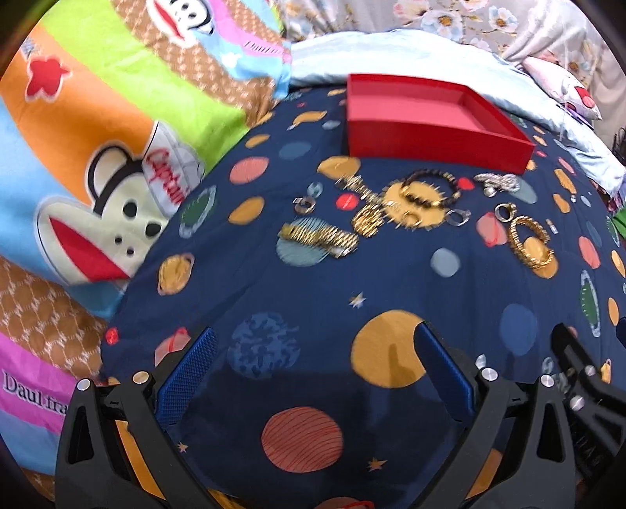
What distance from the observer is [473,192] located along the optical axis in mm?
212

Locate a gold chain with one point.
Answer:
(367, 213)

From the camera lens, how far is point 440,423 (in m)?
0.106

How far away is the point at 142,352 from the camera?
15.4 cm

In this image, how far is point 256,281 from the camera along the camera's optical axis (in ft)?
0.601

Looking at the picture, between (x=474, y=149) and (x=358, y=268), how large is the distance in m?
0.203

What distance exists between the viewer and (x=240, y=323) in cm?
16.4

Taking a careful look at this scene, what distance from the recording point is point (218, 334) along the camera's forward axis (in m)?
0.161

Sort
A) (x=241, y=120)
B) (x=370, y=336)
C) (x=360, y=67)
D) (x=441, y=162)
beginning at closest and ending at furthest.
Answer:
(x=370, y=336), (x=441, y=162), (x=241, y=120), (x=360, y=67)

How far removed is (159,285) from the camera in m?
0.191

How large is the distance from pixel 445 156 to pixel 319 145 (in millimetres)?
156

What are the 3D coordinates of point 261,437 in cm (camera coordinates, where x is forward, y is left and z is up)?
(11.7, 3.2, -11.5)

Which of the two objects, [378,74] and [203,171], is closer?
[203,171]

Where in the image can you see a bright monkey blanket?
(98, 129)

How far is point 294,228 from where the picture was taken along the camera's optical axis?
206 mm

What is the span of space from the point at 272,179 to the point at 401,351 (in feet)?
0.695

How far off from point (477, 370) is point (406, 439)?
80 millimetres

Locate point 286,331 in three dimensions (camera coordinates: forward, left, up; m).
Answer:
(0.157, 0.018, -0.052)

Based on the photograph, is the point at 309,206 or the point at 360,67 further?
the point at 360,67

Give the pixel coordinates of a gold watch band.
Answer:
(319, 238)
